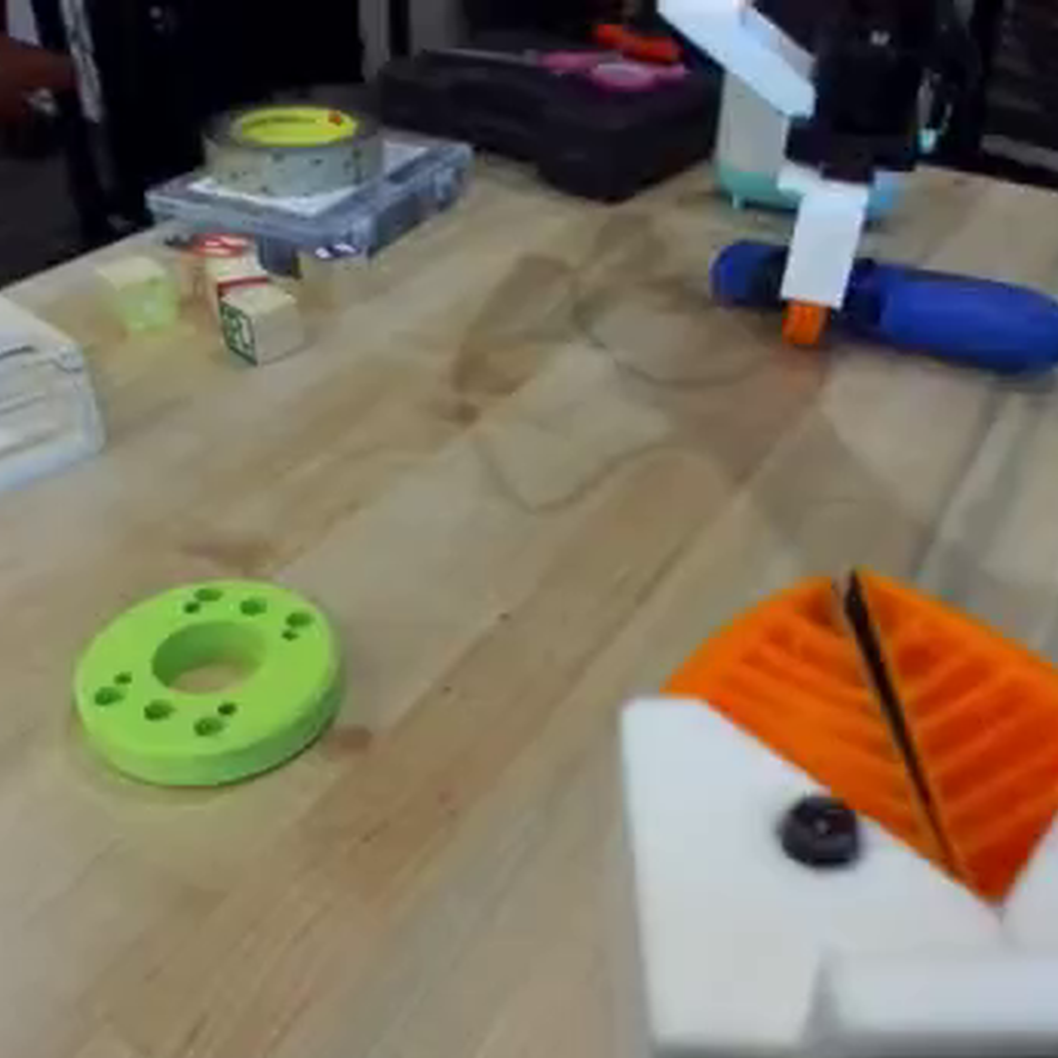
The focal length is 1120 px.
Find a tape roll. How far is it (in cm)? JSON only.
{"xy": [289, 151], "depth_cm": 68.7}
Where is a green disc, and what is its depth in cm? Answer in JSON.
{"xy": [179, 734], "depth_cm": 35.9}
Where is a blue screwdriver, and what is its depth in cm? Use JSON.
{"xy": [985, 323], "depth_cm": 60.6}
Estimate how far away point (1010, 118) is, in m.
1.724
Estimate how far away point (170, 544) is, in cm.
47.1
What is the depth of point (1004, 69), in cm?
170.1
